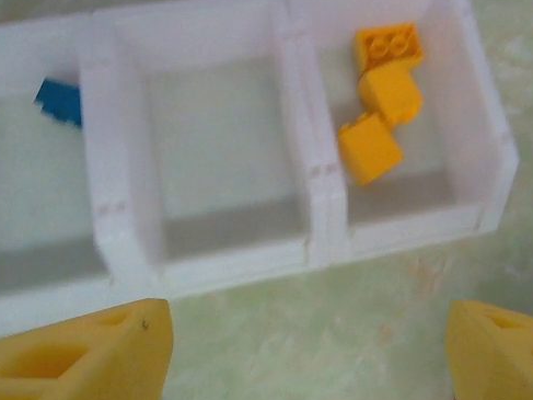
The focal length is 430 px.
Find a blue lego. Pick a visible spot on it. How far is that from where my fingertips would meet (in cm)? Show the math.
Where the fingertips would meet: at (308, 294), depth ≈ 9.5 cm
Blue lego: at (58, 100), depth ≈ 29.6 cm
Ahead = object depth - fingertip depth = 29.6 - 9.5 = 20.1 cm
Right of the fingertips ≈ -17.1 cm
Down from the fingertips ≈ -7.1 cm
Straight-line distance = √(ahead² + right² + down²) = √(20.1² + (-17.1)² + (-7.1)²) = 27.3 cm
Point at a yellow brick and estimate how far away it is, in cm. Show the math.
Location: (370, 151)
Edges: (352, 124), (383, 172)
Size in the image = √((383 - 352)² + (172 - 124)²) = 57 px
Actual size ≈ 4.0 cm
Distance = focal length × actual size / size in the image = 430 × 4.0 / 57 = 30.2 cm
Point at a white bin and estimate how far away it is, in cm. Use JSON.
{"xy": [448, 192], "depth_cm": 33.4}
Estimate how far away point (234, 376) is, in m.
0.29
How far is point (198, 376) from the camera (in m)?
0.29
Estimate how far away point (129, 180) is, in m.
0.25
